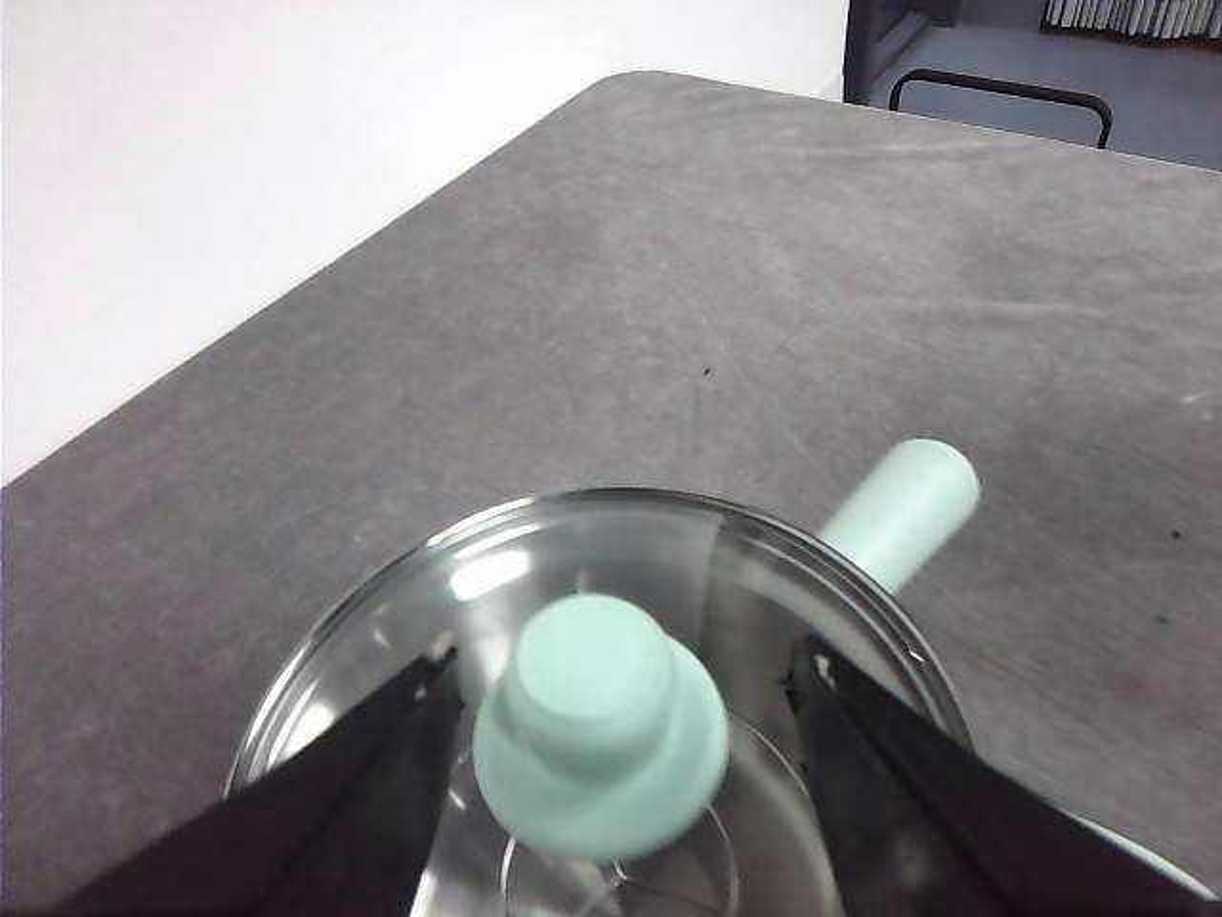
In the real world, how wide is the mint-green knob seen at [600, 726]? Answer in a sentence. Side to side, the width of the mint-green knob seen at [600, 726] is about 4.5 centimeters.
